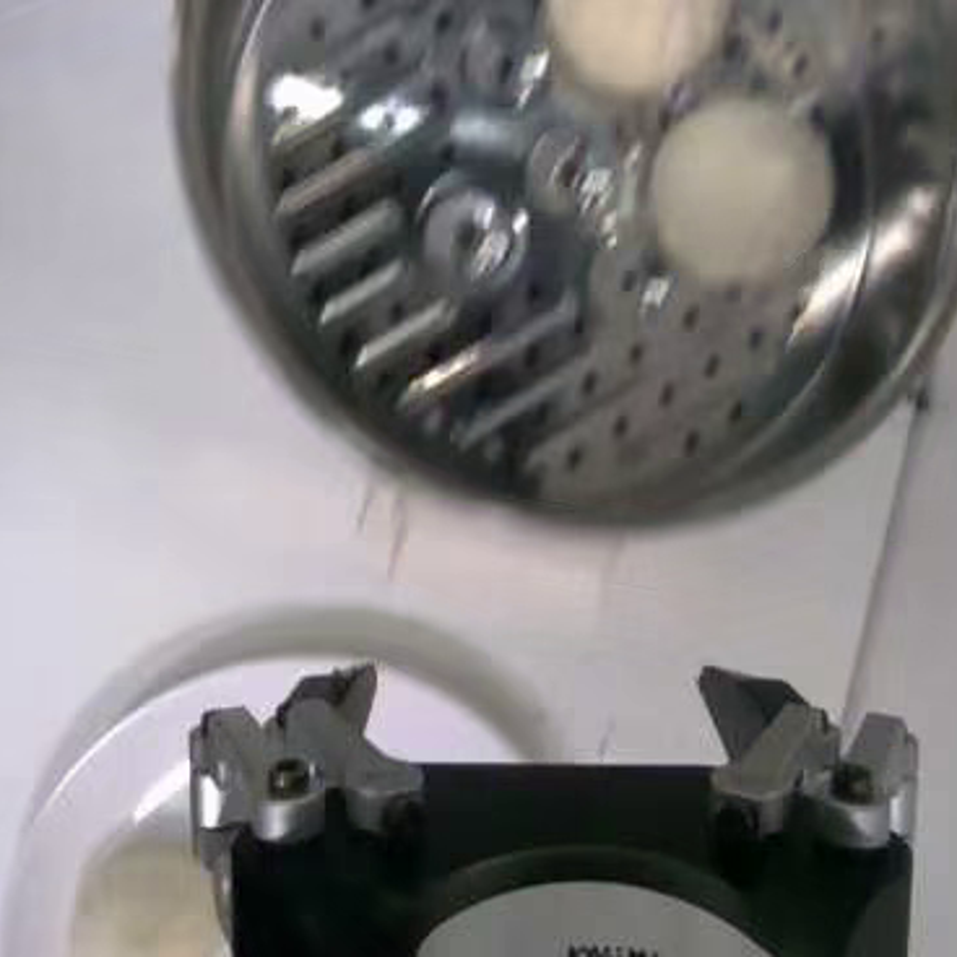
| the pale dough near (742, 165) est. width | 71 millimetres |
